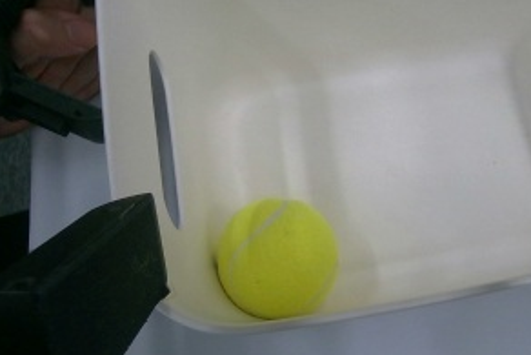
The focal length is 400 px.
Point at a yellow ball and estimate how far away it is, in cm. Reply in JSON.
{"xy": [277, 259], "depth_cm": 20.7}
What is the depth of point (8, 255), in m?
0.38
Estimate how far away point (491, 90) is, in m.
0.30
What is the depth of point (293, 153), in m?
0.28
